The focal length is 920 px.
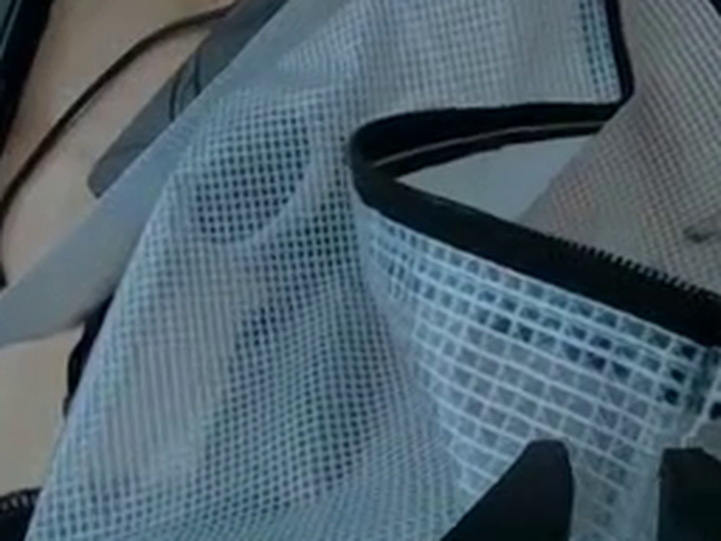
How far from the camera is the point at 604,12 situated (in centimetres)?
27.2

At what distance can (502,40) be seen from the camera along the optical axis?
27.9cm

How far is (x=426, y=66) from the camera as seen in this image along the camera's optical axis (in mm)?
282

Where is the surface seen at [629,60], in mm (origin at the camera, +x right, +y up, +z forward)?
(81, 63, 267)

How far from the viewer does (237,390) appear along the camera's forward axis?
25.4 cm

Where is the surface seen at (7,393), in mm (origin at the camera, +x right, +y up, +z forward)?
(-165, -59, 460)

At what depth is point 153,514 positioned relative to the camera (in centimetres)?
24.5

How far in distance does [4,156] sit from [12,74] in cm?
6.4

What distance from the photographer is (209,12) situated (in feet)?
1.690

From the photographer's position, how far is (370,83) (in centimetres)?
28.0

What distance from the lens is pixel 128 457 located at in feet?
0.823

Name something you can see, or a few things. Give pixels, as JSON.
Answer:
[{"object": "white mesh pouch", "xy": [530, 342]}]
